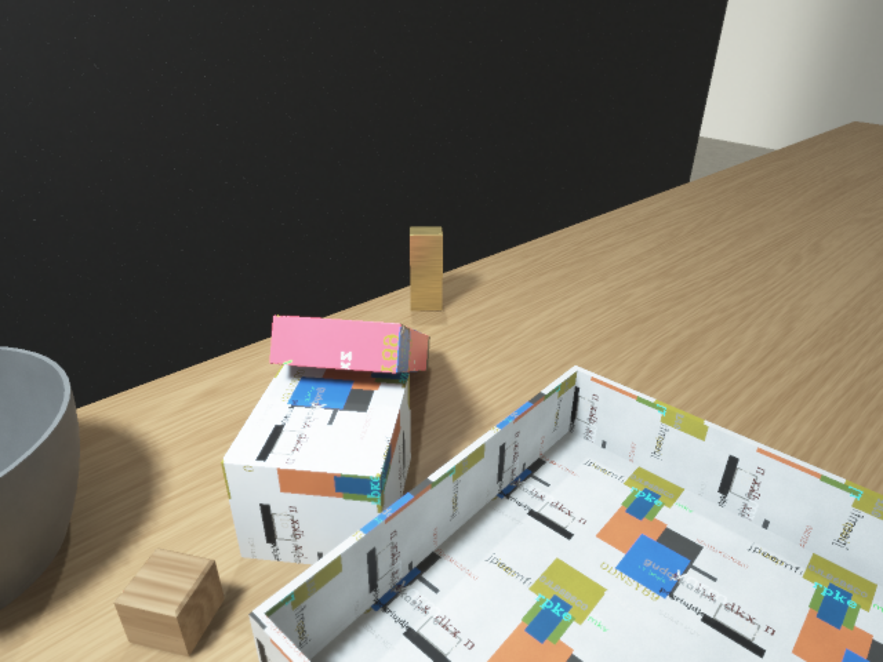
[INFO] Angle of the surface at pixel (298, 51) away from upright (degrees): 0
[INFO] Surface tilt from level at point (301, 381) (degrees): 0
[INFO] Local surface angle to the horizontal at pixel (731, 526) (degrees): 0
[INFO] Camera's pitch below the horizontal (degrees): 30
